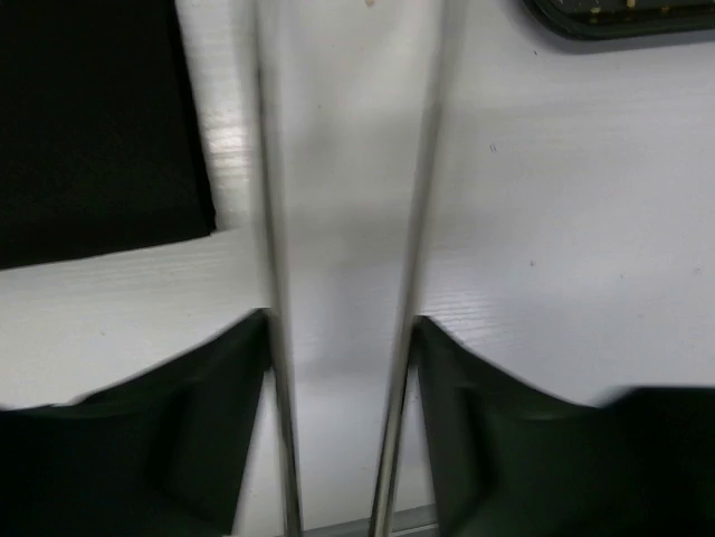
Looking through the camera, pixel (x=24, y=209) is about 17.0 cm away.
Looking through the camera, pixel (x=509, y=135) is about 20.6 cm away.
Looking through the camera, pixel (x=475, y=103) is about 20.0 cm away.
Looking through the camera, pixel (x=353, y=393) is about 22.6 cm away.
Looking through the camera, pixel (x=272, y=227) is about 19.9 cm away.
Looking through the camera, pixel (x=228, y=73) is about 18.1 cm away.
